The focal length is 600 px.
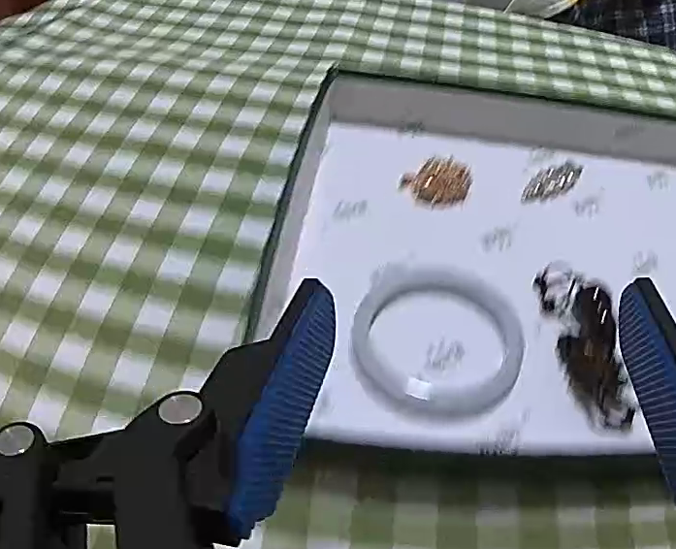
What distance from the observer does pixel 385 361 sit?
237mm

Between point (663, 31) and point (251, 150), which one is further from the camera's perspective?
point (663, 31)

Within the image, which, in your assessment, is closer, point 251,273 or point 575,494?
point 575,494

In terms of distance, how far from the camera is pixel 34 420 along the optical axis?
0.21 metres

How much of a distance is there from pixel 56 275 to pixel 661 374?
25.1cm

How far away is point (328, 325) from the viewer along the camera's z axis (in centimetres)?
12.6

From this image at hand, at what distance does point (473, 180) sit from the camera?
30.9cm

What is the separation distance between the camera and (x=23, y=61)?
0.37 metres

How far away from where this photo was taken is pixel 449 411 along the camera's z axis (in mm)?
223

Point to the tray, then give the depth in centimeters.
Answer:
[557, 122], 31.6 centimeters

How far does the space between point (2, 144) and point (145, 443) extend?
12.05 inches

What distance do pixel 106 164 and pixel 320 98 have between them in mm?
124

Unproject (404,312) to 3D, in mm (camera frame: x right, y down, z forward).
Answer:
(28, 16, 254)

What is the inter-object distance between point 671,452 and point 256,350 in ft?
0.23

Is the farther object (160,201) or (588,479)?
(160,201)

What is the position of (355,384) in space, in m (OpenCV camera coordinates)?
(0.006, 0.043, 0.232)

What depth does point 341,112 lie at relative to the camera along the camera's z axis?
33.3 centimetres

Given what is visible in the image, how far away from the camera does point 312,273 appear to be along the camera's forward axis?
267 mm

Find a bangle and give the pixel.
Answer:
(438,342)
